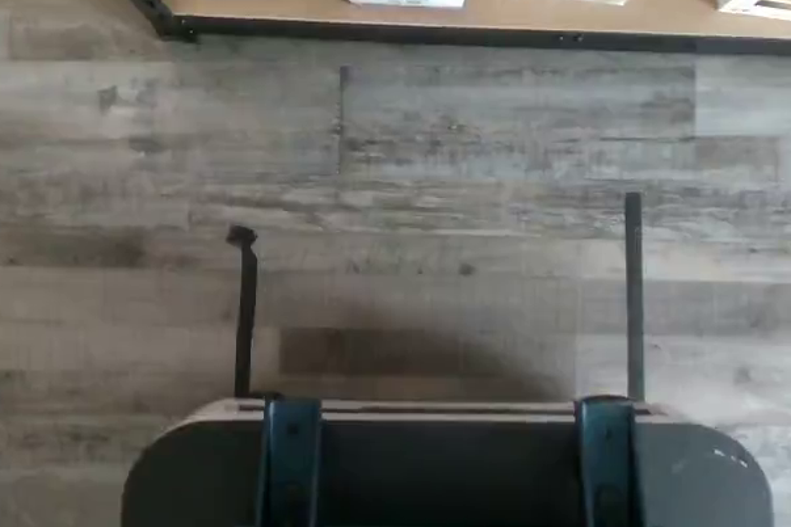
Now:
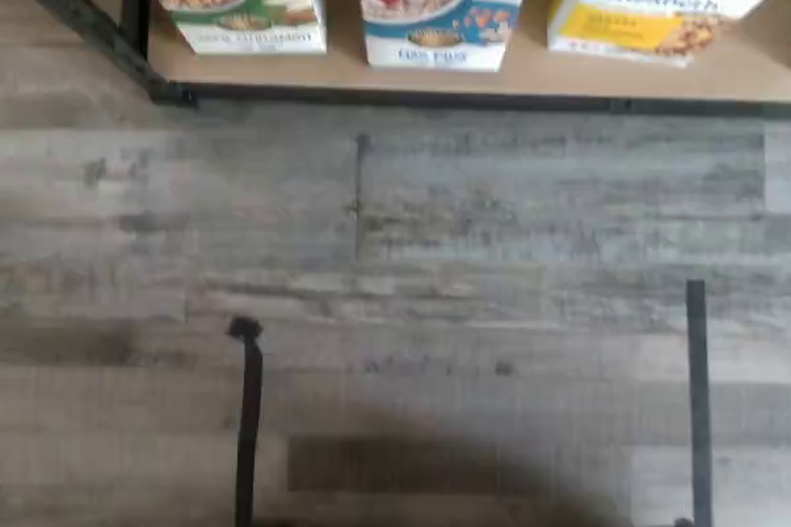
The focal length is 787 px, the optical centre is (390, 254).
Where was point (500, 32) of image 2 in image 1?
out of view
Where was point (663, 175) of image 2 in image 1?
[606, 102]
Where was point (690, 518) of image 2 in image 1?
[624, 393]
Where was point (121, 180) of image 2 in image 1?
[131, 106]
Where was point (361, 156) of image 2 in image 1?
[343, 85]
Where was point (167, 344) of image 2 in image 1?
[173, 249]
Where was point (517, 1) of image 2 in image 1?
out of view
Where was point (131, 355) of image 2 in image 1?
[141, 259]
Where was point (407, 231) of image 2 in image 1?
[383, 151]
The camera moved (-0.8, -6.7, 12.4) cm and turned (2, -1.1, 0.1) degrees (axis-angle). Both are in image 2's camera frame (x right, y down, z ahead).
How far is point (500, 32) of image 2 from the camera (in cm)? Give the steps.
In image 1: out of view, so can't triangulate
Depth ≈ 65.8 cm
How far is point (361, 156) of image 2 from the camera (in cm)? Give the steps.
In image 1: (343, 85)
Lens distortion: small
Without the rotation = (343, 85) rotated by (-2, 1.1, -0.1) degrees = (358, 114)
Disparity in y = 114 - 156 = -42 px
Pixels from centre = 114 - 254 = -140 px
Depth = (focal length * move down - pixels from centre * move ahead) / disparity = (787 * (-6.7) - (-140) * 12.4) / (-42) = (-5272.9 - (-1736)) / (-42) = -3536.9 / (-42) = 84.2 cm
